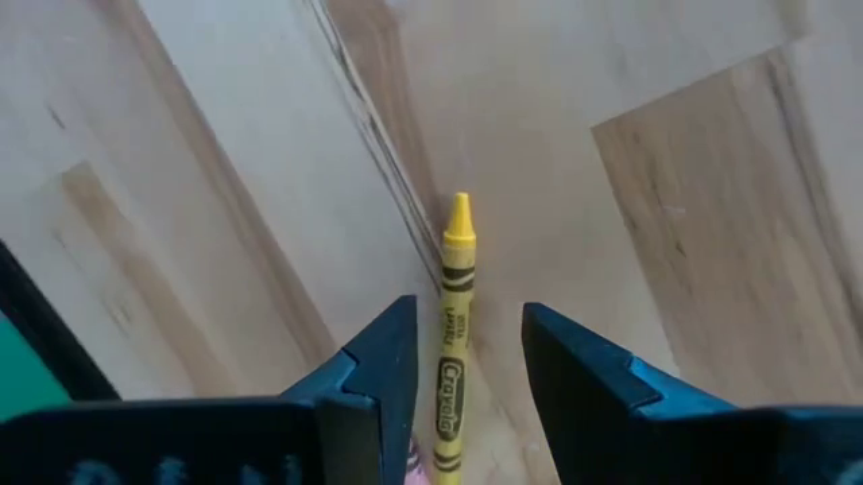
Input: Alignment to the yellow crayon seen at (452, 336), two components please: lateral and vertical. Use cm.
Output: left: 1 centimeter, then down: 1 centimeter
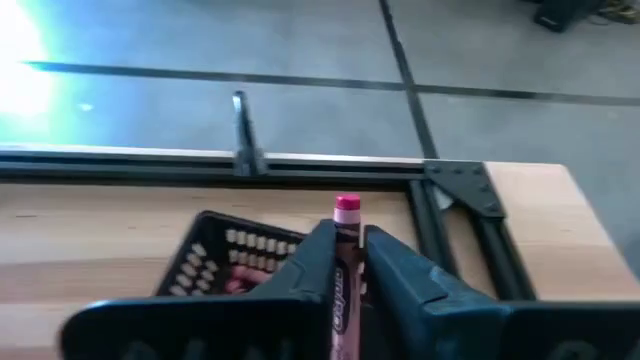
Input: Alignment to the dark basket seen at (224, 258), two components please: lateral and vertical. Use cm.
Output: left: 8 centimeters, then down: 8 centimeters
